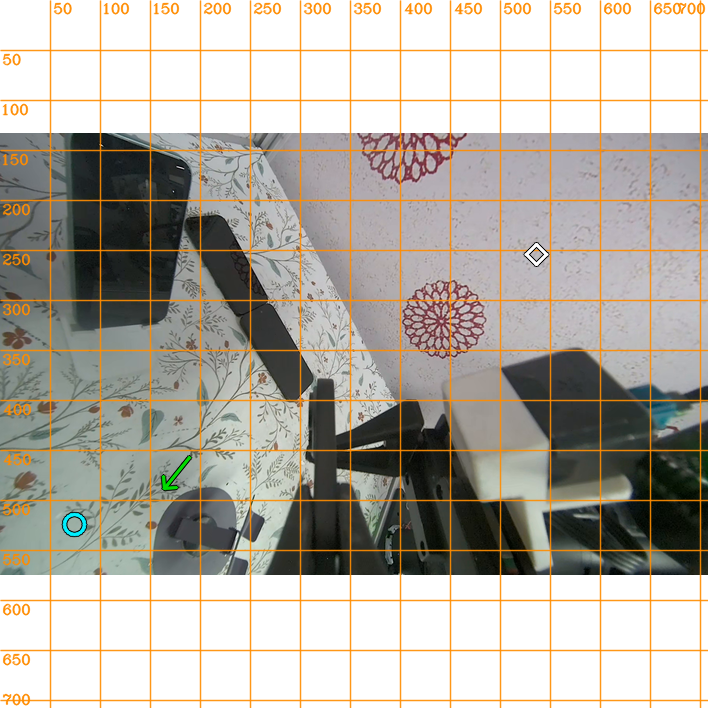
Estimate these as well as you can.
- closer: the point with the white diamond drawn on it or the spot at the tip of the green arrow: spot at the tip of the green arrow
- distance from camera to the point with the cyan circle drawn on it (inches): 7.6
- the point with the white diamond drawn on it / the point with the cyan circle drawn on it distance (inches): 27.3
